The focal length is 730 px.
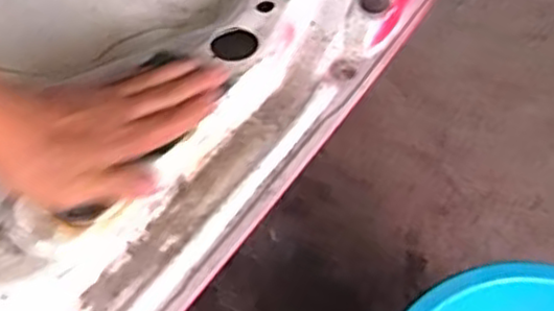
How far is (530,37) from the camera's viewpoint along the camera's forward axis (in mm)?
1365

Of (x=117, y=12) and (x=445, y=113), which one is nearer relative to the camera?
(x=117, y=12)

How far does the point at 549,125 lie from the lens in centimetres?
127.0

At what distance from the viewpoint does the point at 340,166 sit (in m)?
1.18

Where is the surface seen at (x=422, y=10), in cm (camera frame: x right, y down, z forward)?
(11.6, -11.5, 57.1)

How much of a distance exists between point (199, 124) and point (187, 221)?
6.5 centimetres

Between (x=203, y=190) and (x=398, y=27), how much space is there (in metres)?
0.20

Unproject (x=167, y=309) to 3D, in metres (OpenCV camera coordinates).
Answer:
(-0.062, 0.087, 0.424)

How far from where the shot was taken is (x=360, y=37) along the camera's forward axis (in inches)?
21.46

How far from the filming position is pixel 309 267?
1.07 m

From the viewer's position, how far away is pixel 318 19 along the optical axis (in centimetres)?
55.6

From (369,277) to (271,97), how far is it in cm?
61.3

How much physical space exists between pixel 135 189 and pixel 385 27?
24.1 cm

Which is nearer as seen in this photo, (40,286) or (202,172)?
(40,286)

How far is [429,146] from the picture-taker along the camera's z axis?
1.22m

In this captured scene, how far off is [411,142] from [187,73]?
78.5cm

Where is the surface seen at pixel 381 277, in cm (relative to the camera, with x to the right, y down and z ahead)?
(15.0, 17.4, 107.3)

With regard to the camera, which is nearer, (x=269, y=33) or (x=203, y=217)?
(x=203, y=217)

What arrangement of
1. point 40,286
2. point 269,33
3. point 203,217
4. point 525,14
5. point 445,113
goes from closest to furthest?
point 40,286
point 203,217
point 269,33
point 445,113
point 525,14

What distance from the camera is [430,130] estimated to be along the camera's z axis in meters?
1.23

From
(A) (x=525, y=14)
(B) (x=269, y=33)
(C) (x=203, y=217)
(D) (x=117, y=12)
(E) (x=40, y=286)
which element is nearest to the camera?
(E) (x=40, y=286)

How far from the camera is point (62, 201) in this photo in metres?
0.41

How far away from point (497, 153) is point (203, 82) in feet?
2.78
